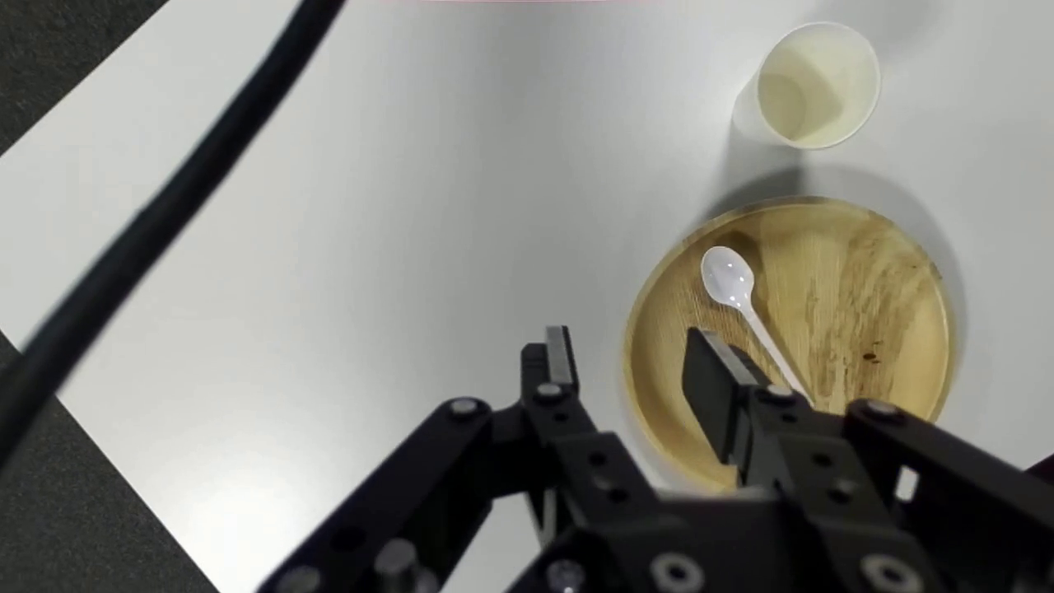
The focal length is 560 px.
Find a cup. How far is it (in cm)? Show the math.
Pixel: (807, 101)
Opposite edges: (765, 58), (861, 125)
Size in the image = √((861 - 765)² + (125 - 58)²) = 117 px
Real size ≈ 9.0 cm
Distance = focal length · real size / size in the image = 560 · 9.0 / 117 = 43.1 cm
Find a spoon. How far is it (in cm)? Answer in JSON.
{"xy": [726, 270], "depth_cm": 46.2}
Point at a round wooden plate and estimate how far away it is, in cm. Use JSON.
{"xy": [851, 303], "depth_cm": 46.1}
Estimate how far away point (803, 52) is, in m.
0.425
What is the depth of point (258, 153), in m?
0.481
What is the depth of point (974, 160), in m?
0.436
